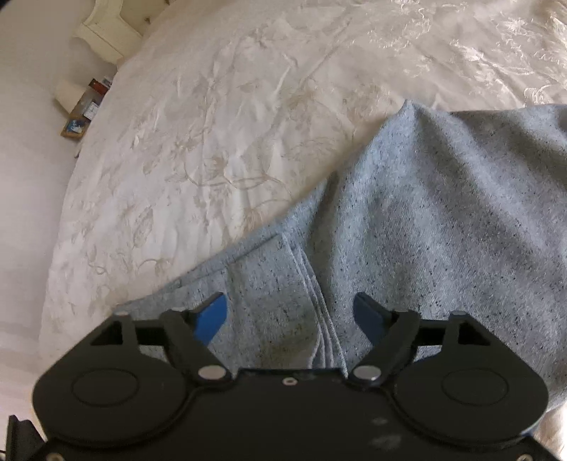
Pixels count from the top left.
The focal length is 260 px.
Query: Say the depth of the surface at (x=381, y=450).
[A] 5.3 cm [B] 3.4 cm [C] 2.2 cm [D] 8.3 cm
Result: [B]
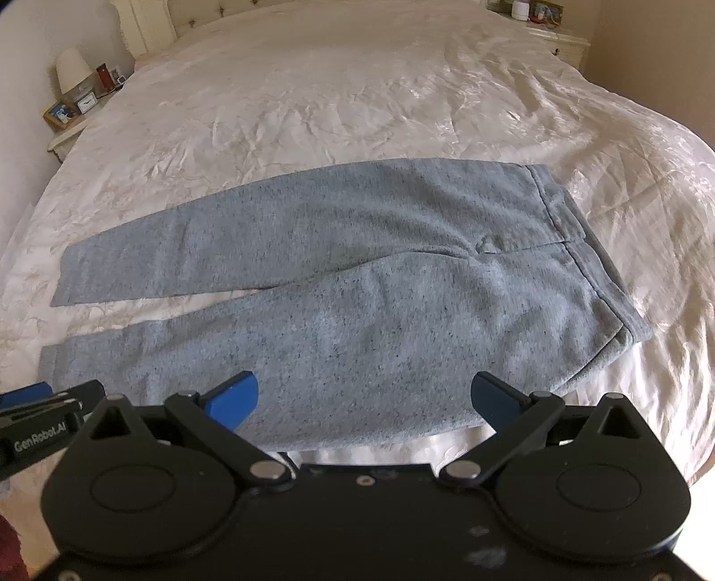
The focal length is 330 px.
Query: Say the depth of the surface at (x=176, y=403).
[A] 4.5 cm [B] 8.0 cm
Result: [B]
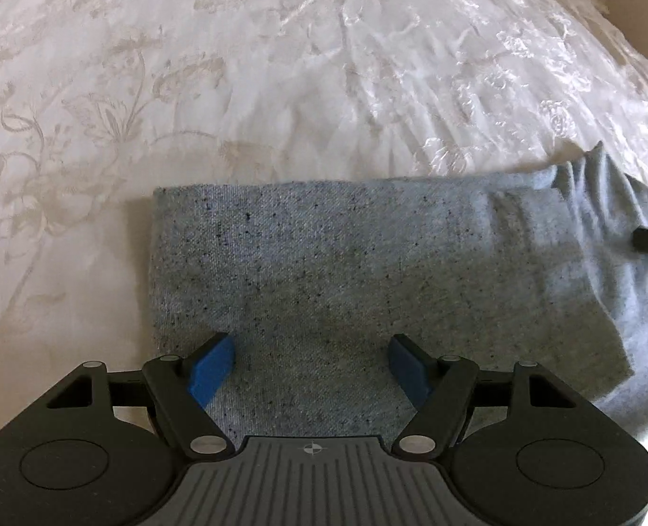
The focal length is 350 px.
Query: Say the depth of the surface at (x=339, y=412).
[A] 14.4 cm [B] 3.4 cm [C] 9.0 cm [D] 5.6 cm
Result: [A]
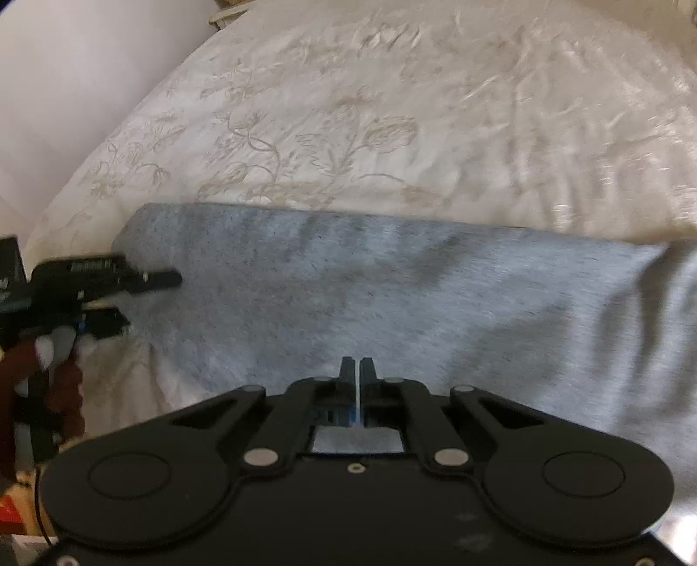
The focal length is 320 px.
Query: Say the depth of the surface at (x=510, y=380).
[A] 19.9 cm [B] 32.2 cm
Result: [A]
